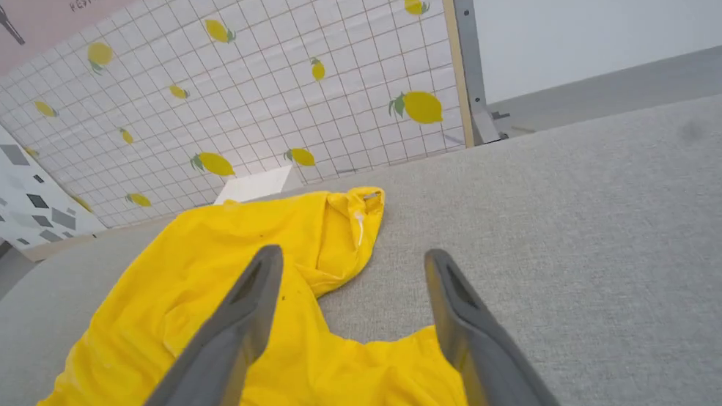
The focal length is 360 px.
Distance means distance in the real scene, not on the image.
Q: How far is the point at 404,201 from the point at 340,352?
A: About 16.6 cm.
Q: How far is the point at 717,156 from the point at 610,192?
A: About 8.7 cm.
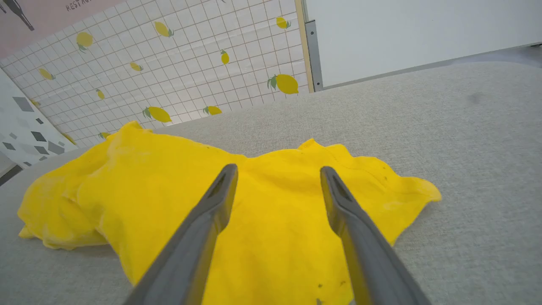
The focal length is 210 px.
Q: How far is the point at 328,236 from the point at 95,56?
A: About 104.9 cm.
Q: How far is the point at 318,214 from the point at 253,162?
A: About 7.2 cm.
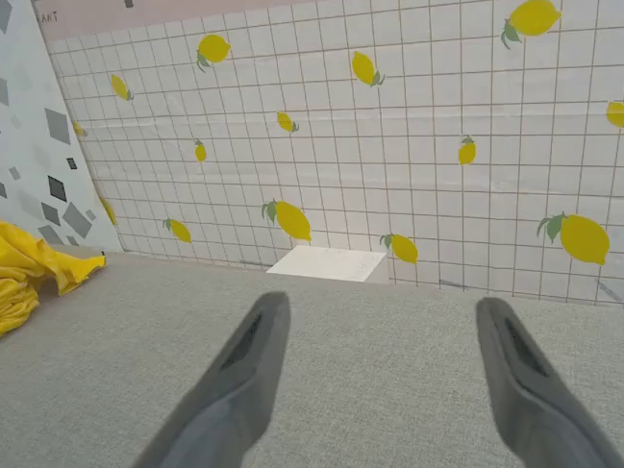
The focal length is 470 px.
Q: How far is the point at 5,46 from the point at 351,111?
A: About 90.4 cm.
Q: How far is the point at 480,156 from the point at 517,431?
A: About 77.9 cm.
